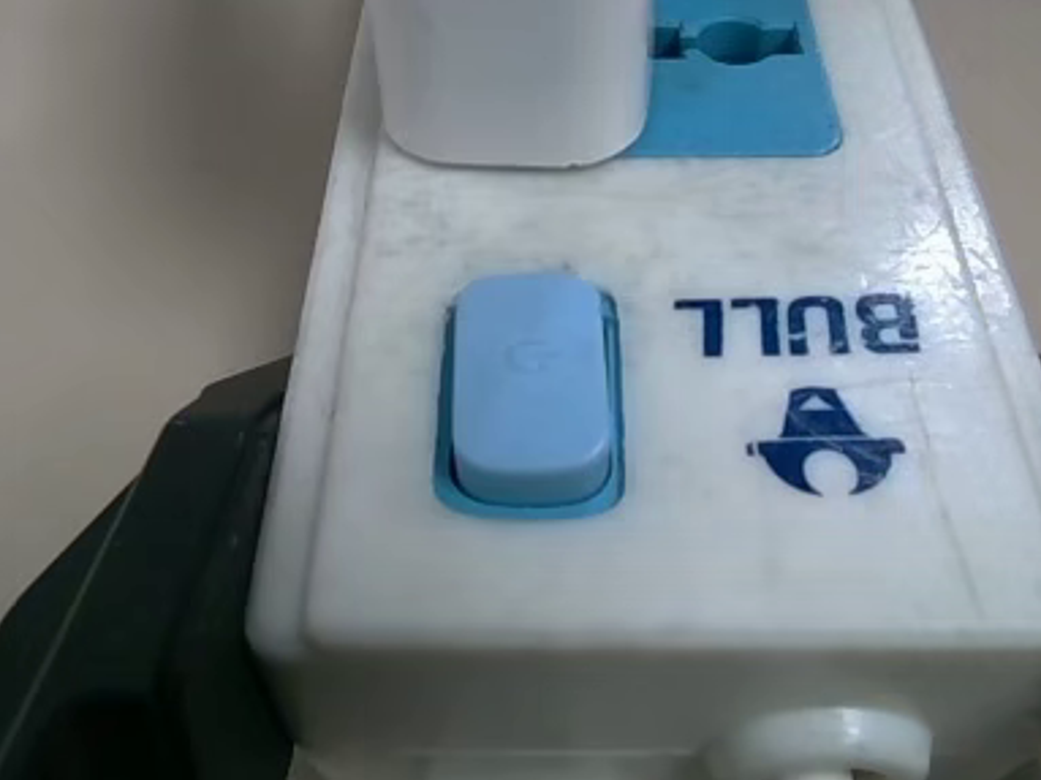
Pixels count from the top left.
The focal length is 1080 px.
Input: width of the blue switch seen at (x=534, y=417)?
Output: 0.4 in.
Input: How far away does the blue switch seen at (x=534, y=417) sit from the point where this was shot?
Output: 2.8 in.
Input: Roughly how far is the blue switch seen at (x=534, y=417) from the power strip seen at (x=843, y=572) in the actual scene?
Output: 0.9 in.
